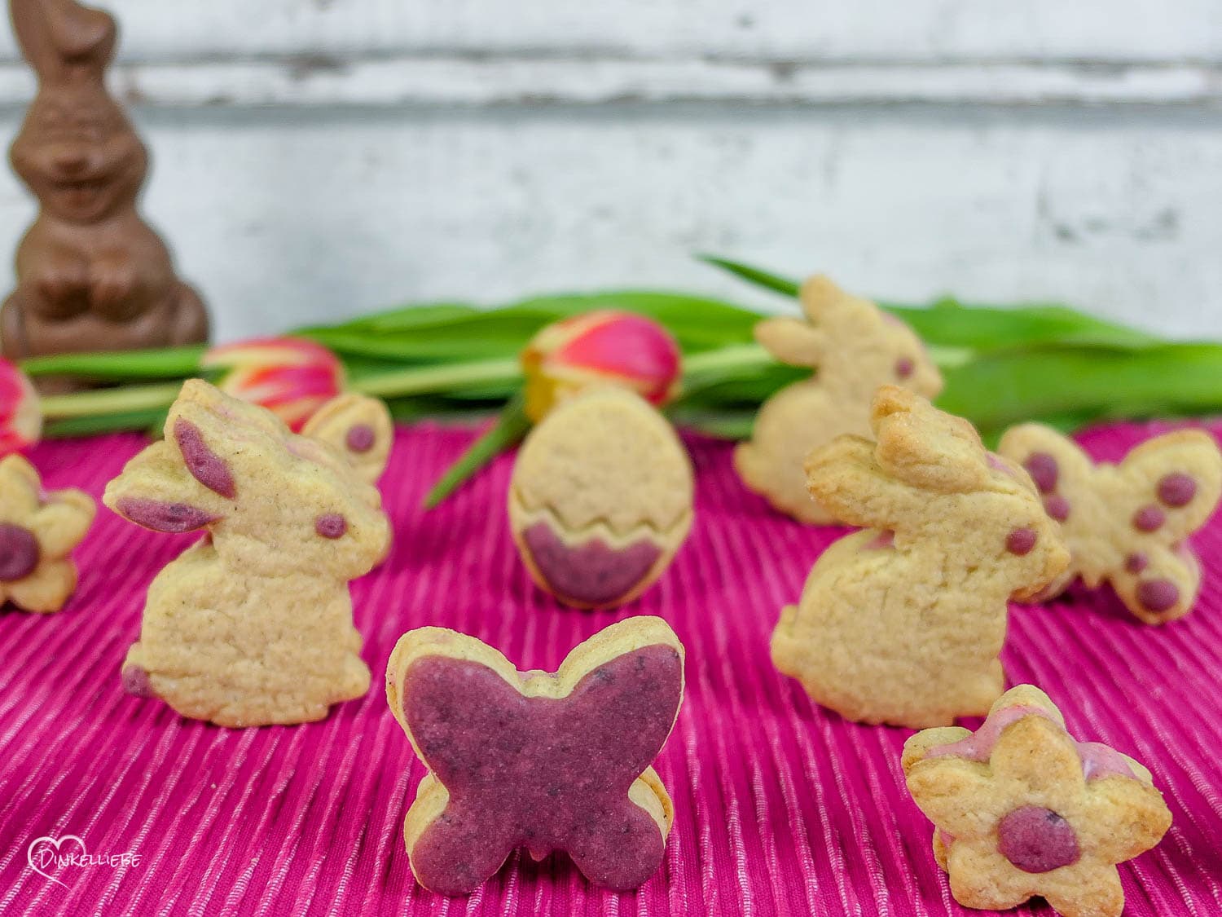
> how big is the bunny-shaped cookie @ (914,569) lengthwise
6.2 cm.
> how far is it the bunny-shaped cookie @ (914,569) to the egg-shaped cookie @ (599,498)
7.9 cm.
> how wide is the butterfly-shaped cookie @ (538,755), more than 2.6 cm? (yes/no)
Yes.
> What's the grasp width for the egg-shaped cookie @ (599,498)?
4.1 cm.
